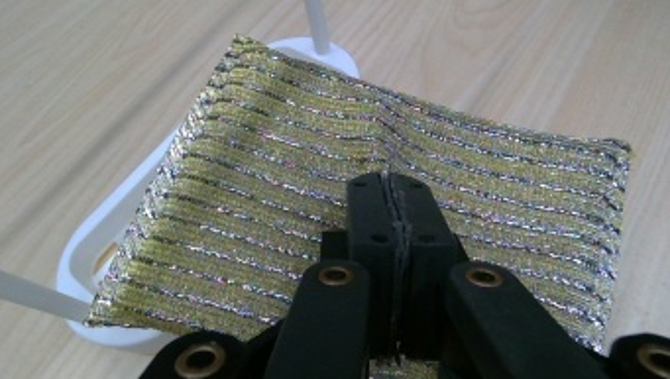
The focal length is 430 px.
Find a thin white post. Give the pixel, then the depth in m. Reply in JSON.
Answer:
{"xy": [313, 2], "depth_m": 0.182}

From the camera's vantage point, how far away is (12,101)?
0.257 meters

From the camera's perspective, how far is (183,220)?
0.411 ft

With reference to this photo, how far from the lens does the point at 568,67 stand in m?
0.222

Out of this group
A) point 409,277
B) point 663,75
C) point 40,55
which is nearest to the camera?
point 409,277

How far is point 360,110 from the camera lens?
0.155 meters

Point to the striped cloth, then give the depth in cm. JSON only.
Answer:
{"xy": [325, 179], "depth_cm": 14.0}

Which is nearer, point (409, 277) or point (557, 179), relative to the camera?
point (409, 277)

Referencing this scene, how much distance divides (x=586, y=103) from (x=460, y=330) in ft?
0.623

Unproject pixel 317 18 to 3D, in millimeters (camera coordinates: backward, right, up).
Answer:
(-189, -8, 76)

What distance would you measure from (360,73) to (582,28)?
0.419ft

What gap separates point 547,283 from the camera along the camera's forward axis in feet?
0.413

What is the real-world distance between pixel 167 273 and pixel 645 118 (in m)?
0.223

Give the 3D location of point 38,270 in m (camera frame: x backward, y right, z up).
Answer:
(-0.204, -0.140, -0.038)

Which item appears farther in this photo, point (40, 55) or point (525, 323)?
point (40, 55)

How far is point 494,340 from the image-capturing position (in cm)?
5.8

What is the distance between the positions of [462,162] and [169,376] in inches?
4.90

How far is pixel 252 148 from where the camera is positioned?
143 mm

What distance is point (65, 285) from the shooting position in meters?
0.174
